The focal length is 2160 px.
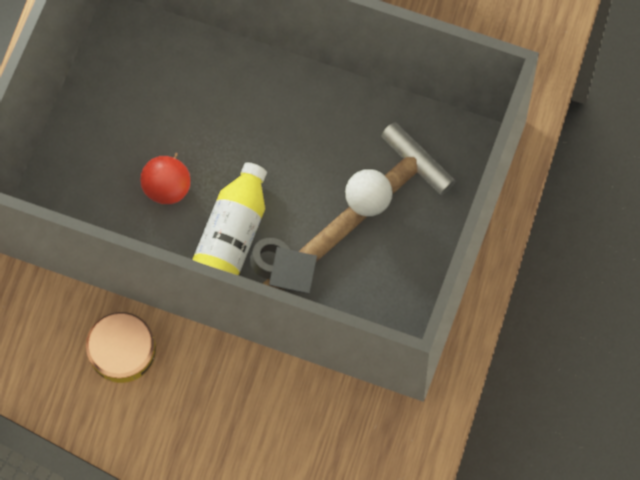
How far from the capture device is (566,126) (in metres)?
3.52

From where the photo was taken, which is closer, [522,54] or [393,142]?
[522,54]

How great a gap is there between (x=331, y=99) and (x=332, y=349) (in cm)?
37.7

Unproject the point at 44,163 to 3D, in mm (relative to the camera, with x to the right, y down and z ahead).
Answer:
(-357, -99, 2806)

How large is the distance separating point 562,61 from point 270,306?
0.57 m

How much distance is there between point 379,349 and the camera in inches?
100.34

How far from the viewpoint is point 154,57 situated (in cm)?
285.2

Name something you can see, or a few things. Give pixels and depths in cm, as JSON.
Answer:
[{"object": "can", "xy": [121, 347], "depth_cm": 268.9}]

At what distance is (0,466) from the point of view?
266.5 centimetres

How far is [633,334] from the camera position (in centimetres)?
340.7

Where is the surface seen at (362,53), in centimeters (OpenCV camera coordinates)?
(5.4, -23.9, 276.9)

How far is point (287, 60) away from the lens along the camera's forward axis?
9.341ft

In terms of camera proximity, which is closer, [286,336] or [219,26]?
[286,336]

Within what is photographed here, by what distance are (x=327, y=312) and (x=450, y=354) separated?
0.27 meters

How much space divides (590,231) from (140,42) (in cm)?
93.6

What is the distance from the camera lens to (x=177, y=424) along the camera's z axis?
2.69 meters

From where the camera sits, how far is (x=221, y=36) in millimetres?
2860

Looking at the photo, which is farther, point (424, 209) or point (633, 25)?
point (633, 25)
